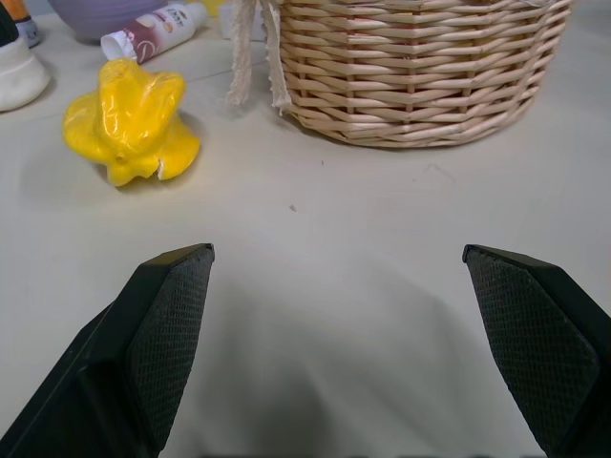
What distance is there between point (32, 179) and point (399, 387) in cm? ~23.6 centimeters.
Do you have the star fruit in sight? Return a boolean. True
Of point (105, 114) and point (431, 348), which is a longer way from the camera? Point (105, 114).
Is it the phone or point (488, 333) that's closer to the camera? I don't see the phone anywhere in the frame.
